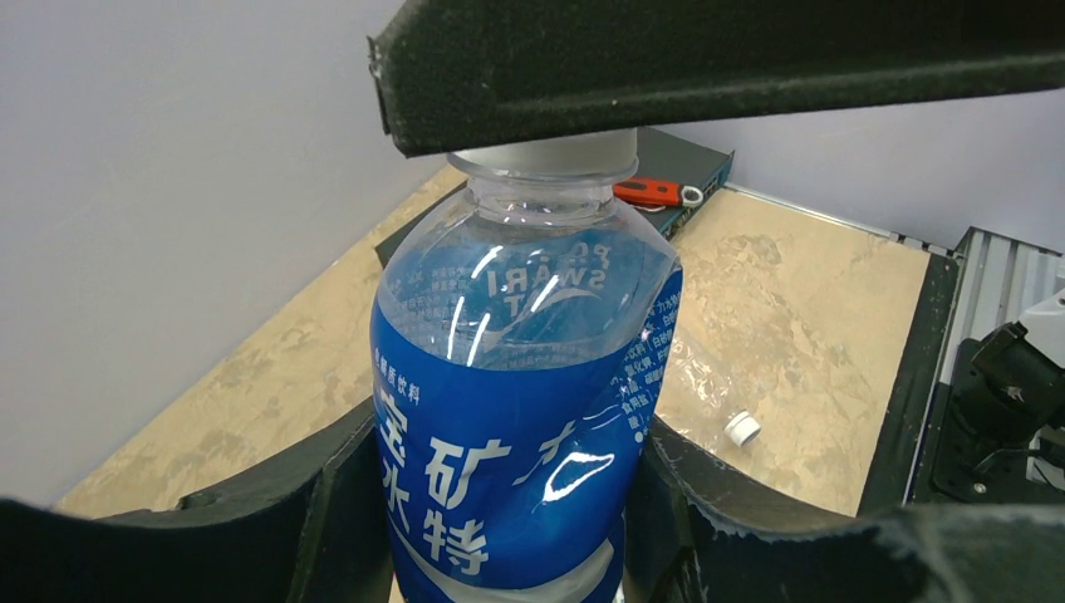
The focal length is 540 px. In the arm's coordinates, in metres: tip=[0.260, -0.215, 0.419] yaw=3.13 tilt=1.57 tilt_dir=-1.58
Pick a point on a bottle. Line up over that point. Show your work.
Bottle: pixel (523, 320)
Where the gripper would land: (512, 393)
Offset right in the picture ≈ 0.011 m
Offset up in the picture ≈ -0.027 m (measured in the arm's xy plane; from this camera angle, the point appears above the landing spot)
Picture right, in the arm's axes = (cos(yaw), sin(yaw)) = (cos(3.13), sin(3.13)) = (-1.000, 0.012)
Picture up, in the arm's axes = (-sin(yaw), cos(yaw)) = (-0.012, -1.000)
Move = offset right · picture right + offset up · picture up = 0.011 · (-1.000, 0.012) + (-0.027) · (-0.012, -1.000) = (-0.011, 0.027) m
Target = tip + move = (0.260, -0.215) + (-0.011, 0.027) = (0.249, -0.188) m
Length of the move = √((-0.011)² + 0.027²) = 0.029 m
Already lined up (within 0.02 m)? 0.029 ≥ 0.02, so no
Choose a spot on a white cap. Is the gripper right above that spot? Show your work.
White cap: pixel (589, 153)
Where the gripper would land: (512, 393)
Offset right in the picture ≈ 0.023 m
Offset up in the picture ≈ -0.008 m (measured in the arm's xy plane; from this camera angle, the point appears above the landing spot)
Picture right, in the arm's axes = (cos(yaw), sin(yaw)) = (cos(3.13), sin(3.13)) = (-1.000, 0.012)
Picture up, in the arm's axes = (-sin(yaw), cos(yaw)) = (-0.012, -1.000)
Move = offset right · picture right + offset up · picture up = 0.023 · (-1.000, 0.012) + (-0.008) · (-0.012, -1.000) = (-0.023, 0.008) m
Target = tip + move = (0.260, -0.215) + (-0.023, 0.008) = (0.237, -0.207) m
Length of the move = √((-0.023)² + 0.008²) = 0.024 m
Lined up (within 0.02 m)? 0.024 ≥ 0.02, so no
